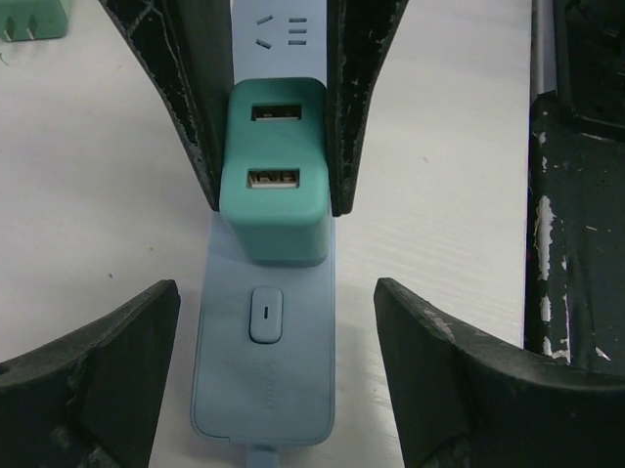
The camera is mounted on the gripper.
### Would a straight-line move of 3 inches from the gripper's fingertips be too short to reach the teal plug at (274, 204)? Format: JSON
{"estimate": false}

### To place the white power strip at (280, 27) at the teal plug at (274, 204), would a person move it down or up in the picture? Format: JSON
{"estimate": "down"}

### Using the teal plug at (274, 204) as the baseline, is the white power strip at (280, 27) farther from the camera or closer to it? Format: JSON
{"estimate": "farther"}

